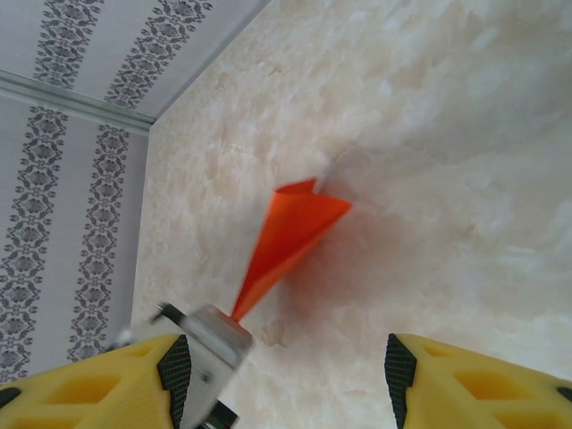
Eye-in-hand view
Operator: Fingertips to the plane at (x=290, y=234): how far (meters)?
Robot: About 0.202 meters.
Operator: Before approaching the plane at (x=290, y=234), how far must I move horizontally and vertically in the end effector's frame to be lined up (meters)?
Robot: Right by 0.004 meters / down by 0.068 meters.
